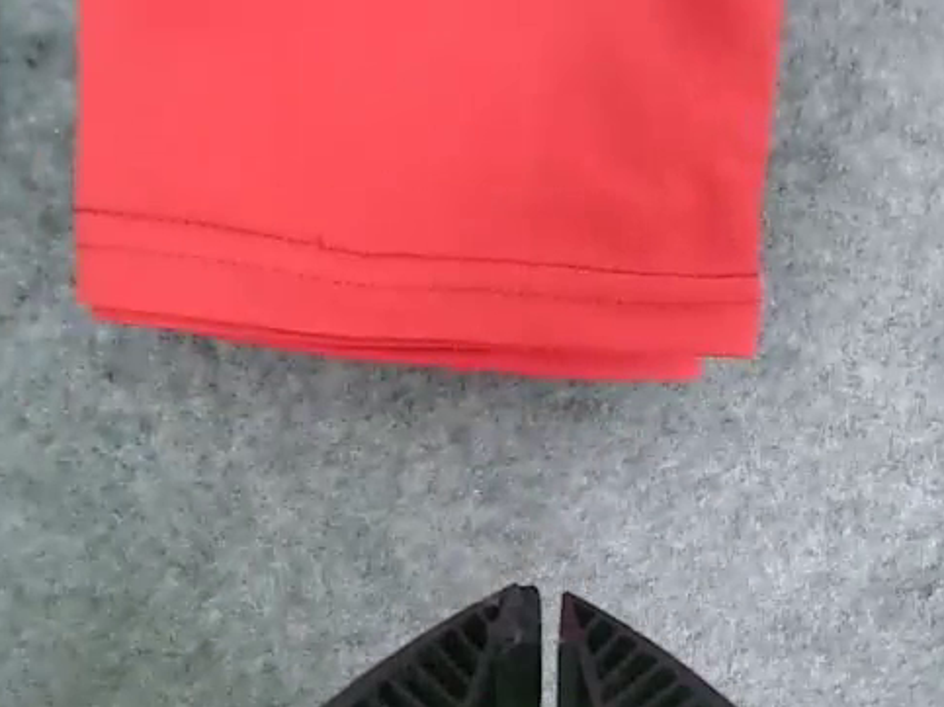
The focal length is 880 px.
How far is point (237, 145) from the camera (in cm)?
17.1
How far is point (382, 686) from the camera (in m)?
0.107
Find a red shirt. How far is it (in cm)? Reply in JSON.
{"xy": [429, 176], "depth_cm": 18.0}
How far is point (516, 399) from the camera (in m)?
0.221
